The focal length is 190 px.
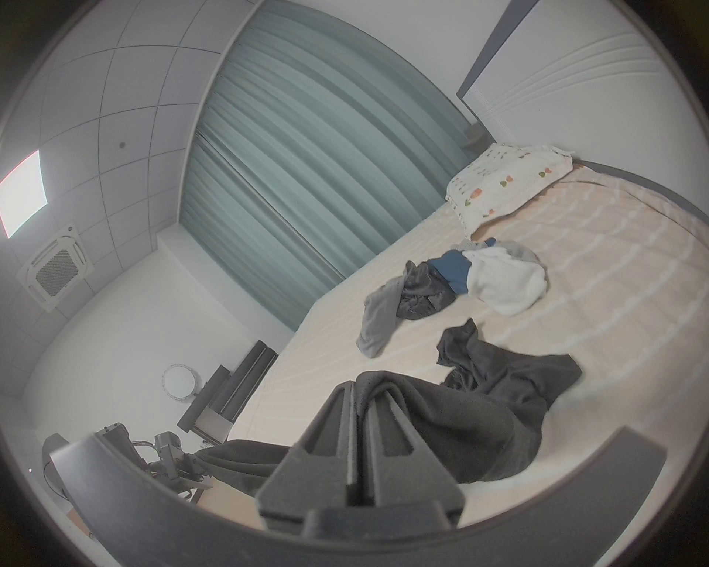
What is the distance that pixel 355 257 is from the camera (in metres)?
1.835

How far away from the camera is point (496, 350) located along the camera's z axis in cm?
25.3

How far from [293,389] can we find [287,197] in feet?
5.306

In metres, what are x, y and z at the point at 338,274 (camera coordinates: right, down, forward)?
(-0.163, -0.094, 2.021)

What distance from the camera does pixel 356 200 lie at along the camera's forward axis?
4.962ft

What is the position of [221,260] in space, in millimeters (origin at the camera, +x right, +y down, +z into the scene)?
(-2062, -357, 2604)

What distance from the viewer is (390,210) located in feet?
4.848

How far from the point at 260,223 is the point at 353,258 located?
1.122 meters

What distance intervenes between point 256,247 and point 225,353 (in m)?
1.698

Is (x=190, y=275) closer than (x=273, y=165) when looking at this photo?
No

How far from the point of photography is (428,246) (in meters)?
0.812

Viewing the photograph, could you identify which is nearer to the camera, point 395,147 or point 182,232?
point 395,147

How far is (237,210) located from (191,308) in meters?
1.736

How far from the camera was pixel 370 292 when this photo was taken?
3.146ft

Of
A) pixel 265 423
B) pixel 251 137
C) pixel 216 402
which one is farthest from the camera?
pixel 216 402

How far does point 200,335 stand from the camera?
2328mm

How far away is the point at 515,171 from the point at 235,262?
119.71 inches

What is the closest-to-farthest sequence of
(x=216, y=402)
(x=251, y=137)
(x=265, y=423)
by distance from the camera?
(x=265, y=423), (x=251, y=137), (x=216, y=402)

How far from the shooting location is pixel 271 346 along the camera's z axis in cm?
273.7

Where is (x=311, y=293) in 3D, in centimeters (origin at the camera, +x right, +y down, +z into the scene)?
(-52.3, 12.2, 233.0)

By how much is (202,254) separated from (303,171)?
2.301m

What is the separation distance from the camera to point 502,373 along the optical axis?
8.55 inches

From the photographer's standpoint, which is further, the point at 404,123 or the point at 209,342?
the point at 209,342
